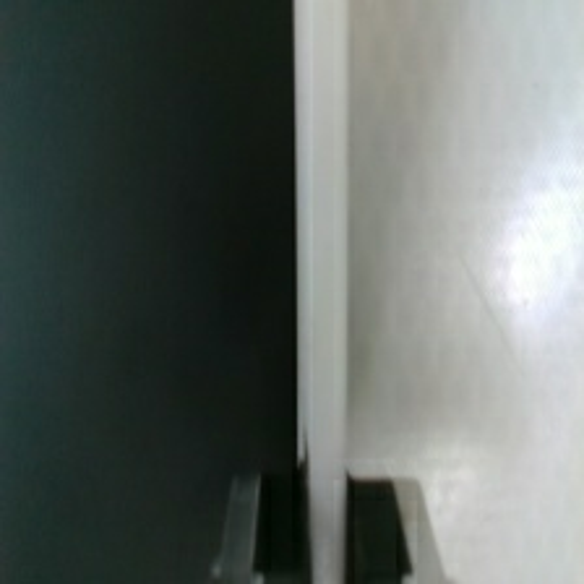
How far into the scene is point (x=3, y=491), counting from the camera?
12 cm
